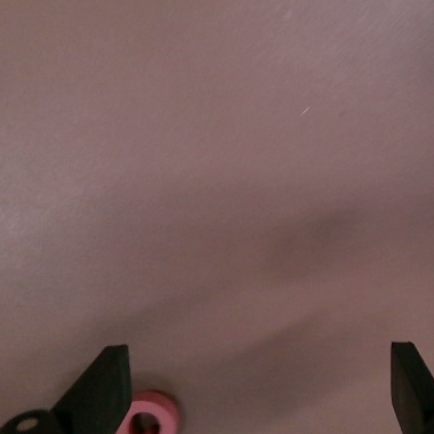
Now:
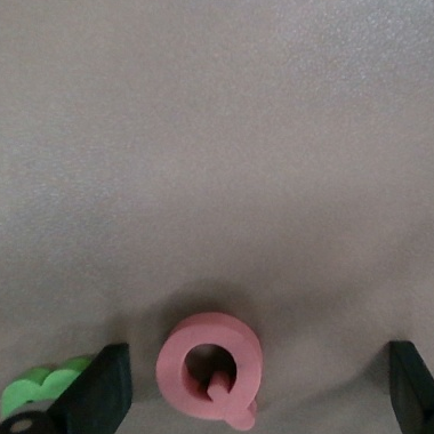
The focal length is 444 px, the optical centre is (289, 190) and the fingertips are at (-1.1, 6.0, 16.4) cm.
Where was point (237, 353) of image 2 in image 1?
[161, 419]
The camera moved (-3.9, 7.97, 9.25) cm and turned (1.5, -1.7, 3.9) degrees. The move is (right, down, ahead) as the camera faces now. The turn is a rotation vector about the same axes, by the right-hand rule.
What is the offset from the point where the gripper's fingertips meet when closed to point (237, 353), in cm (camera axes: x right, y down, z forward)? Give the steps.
Same point in image 1: (161, 419)
Lens distortion: small
With the camera's turn undone = (161, 419) rotated by (-1.5, 1.7, -3.9) degrees = (190, 440)
Shift in y = 440 - 353 = 87 px
Pixels from centre = 440 - 190 = 250 px
Depth = (focal length * move down - pixels from centre * move ahead) / shift = (444 * 7.97 - 250 * 9.25) / 87 = (3538.68 - 2312.5) / 87 = 1226.18 / 87 = 14.1 cm
Right of the camera = (x - centre x) * depth / focal length = (237 - 289) * 14.1 / 444 = -1.7 cm
Down from the camera = (y - centre y) * depth / focal length = (353 - 190) * 14.1 / 444 = 5.2 cm
From the fingertips = (right, down, depth) - fingertips = (-1.7, 5.2, 14.1) - (-1.1, 6.0, 16.4) = (-0.6, -0.8, -2.3) cm
If I closed now, would that point be between the fingertips? maybe
